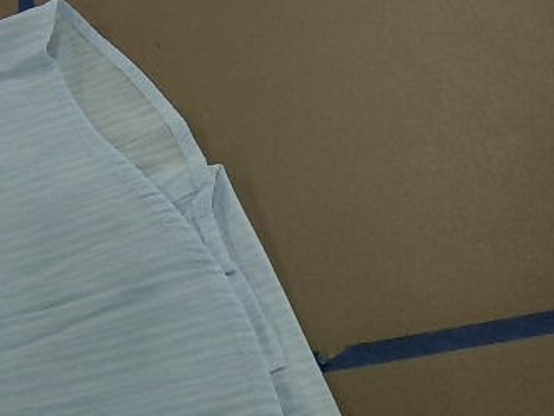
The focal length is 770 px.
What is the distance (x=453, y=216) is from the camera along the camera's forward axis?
353mm

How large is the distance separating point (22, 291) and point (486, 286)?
0.212 metres

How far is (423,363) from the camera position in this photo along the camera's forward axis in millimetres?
326

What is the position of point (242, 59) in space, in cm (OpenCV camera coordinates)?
(-1.8, -7.7, 40.6)

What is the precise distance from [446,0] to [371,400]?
209mm

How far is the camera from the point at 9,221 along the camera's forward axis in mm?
378

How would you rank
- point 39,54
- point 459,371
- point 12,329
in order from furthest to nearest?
point 39,54 > point 12,329 > point 459,371

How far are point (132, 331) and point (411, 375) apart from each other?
0.406 ft

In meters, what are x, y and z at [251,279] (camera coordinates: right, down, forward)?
(-0.012, 0.033, 0.351)

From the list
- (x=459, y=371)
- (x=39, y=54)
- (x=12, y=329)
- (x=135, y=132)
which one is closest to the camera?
(x=459, y=371)

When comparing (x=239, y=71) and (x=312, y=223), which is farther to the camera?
(x=239, y=71)

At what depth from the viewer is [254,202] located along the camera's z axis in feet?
1.213

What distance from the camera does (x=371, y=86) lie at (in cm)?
38.9

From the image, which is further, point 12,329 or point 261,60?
point 261,60

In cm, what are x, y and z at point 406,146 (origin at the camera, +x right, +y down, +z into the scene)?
(6.1, -2.9, 37.2)

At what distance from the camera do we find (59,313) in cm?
35.1

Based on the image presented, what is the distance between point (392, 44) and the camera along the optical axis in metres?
0.398

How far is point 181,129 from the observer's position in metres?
0.390

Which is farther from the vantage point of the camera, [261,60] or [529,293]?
[261,60]

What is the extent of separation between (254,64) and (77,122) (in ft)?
0.317

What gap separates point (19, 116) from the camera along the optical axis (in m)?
0.406

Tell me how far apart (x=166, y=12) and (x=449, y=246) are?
20.1cm

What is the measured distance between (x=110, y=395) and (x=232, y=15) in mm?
211
